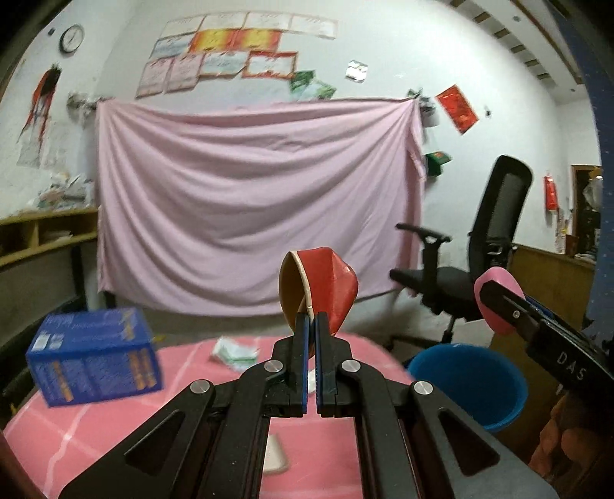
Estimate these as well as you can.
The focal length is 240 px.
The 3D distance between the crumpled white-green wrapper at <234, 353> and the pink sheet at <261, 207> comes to 81 centimeters.
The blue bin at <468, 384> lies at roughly 39 centimeters from the camera.
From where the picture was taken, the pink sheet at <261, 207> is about 103 centimeters away.
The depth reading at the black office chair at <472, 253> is 60 centimeters.
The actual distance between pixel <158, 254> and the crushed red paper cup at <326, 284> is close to 109 centimeters.
